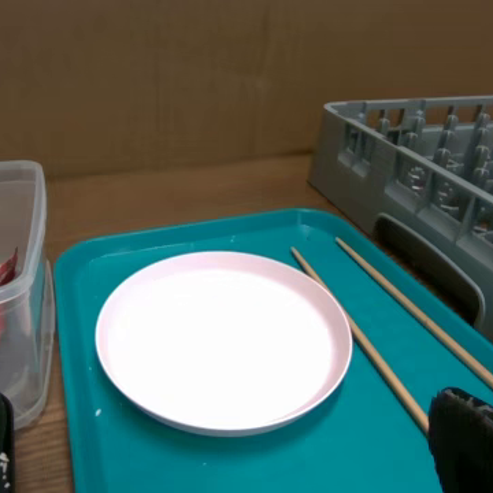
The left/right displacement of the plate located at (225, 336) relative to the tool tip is 0.5 cm right.
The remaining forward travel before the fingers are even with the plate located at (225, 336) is 20.8 cm.
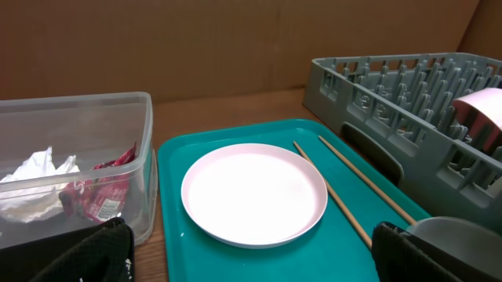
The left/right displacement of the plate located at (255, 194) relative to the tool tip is 0.5 cm right.
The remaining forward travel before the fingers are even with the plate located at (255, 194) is 20.3 cm.
